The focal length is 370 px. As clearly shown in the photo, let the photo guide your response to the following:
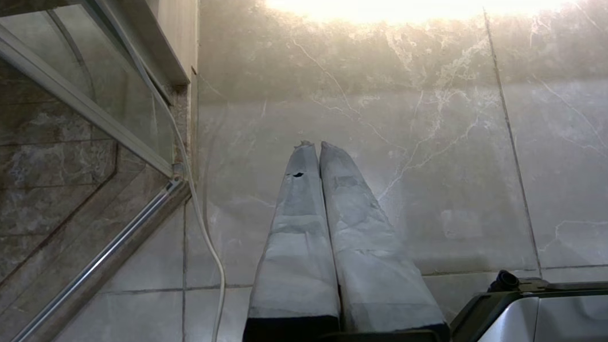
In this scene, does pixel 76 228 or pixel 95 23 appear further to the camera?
pixel 76 228

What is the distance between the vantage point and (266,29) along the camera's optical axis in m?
0.684

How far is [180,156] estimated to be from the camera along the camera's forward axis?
58.3 centimetres

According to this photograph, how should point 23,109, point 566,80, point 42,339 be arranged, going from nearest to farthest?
point 42,339, point 23,109, point 566,80

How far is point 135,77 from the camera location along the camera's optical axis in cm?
45.8

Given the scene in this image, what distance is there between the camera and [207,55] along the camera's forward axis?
0.665 m

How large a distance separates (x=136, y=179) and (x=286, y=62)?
325mm

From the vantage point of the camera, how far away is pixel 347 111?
25.73 inches

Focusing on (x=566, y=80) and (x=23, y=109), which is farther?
(x=566, y=80)

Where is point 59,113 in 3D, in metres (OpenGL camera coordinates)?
(-0.412, 0.096, -0.609)

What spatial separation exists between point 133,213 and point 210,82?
0.258 meters

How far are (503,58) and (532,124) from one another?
0.424 feet

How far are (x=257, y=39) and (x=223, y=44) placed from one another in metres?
0.063

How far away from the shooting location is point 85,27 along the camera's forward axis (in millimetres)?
352

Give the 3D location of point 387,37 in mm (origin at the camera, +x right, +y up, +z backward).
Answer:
(151, 244, -692)

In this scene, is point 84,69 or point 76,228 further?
point 76,228

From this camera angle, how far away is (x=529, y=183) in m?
0.637

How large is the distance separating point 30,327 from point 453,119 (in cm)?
73.5

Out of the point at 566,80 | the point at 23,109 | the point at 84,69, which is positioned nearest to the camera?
the point at 84,69

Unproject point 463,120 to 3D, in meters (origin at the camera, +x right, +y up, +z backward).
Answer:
(0.273, 0.087, -0.659)

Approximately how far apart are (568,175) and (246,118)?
54.8cm

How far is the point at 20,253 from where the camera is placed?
548 millimetres

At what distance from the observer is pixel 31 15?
274mm
